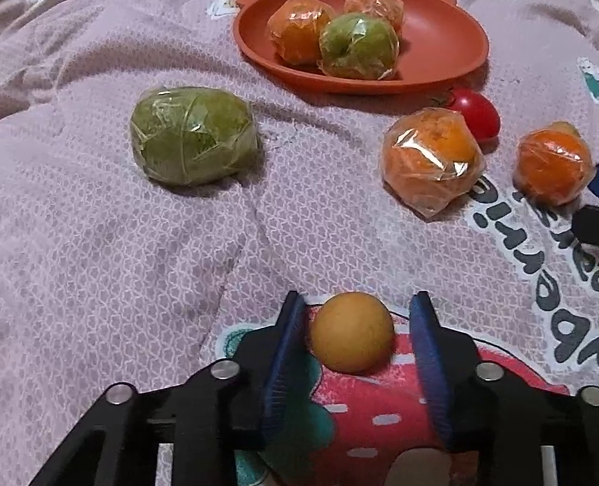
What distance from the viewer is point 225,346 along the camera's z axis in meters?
0.113

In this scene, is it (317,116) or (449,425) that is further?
(317,116)

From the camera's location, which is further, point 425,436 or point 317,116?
point 317,116

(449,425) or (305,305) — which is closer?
(449,425)

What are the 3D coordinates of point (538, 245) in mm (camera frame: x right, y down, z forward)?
(105, 3, 134)

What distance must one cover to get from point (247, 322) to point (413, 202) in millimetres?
80

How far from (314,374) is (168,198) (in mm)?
87

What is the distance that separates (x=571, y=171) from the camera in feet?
0.411

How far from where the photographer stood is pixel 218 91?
13.6 cm

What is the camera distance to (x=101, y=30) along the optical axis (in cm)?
17.5

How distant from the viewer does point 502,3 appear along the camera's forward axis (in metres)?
0.228

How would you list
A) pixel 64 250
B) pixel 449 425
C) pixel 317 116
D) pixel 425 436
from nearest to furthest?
pixel 449 425 → pixel 425 436 → pixel 64 250 → pixel 317 116

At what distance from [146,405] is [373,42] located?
0.546 ft

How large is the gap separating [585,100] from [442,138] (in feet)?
0.491

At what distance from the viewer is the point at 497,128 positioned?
151 mm

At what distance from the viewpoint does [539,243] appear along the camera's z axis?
134 mm

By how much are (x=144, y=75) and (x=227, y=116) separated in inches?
3.69

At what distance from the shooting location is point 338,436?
99 millimetres

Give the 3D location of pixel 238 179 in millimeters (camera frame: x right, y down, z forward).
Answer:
(-25, -25, 145)

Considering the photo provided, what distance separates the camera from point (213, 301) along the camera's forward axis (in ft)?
0.389

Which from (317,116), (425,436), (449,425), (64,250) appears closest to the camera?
(449,425)

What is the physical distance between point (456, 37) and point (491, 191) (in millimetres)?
120

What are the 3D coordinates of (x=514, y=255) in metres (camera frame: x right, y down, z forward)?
(0.089, 0.006, 0.131)
